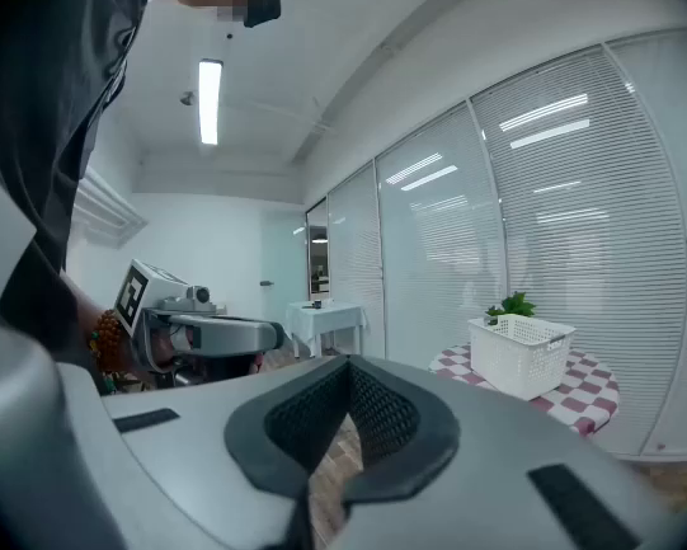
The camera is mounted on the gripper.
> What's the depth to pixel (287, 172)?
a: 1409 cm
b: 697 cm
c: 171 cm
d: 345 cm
d
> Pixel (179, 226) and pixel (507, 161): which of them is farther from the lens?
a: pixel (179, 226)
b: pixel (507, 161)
a
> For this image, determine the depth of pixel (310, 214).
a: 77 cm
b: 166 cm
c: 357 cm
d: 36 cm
c
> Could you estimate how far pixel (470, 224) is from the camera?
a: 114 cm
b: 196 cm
a
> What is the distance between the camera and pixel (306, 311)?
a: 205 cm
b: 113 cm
a
